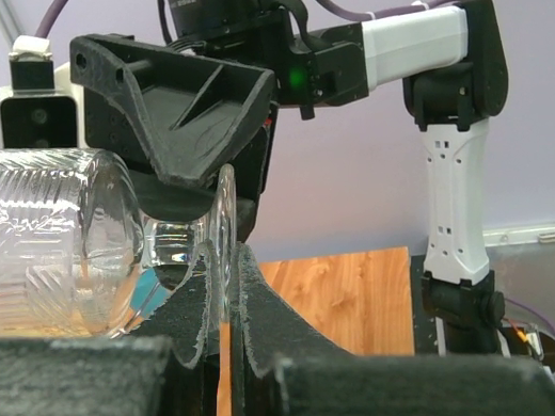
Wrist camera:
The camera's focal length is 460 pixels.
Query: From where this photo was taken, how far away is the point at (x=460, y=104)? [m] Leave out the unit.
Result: 0.503
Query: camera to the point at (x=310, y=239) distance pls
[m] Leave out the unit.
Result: 1.006
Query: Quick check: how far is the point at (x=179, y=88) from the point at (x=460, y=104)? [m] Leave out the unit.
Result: 0.384
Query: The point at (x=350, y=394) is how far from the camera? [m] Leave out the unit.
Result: 0.033
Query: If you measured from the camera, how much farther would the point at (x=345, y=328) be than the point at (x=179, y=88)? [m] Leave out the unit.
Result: 0.576
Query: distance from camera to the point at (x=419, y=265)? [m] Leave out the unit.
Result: 0.878
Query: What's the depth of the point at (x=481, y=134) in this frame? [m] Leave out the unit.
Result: 0.530
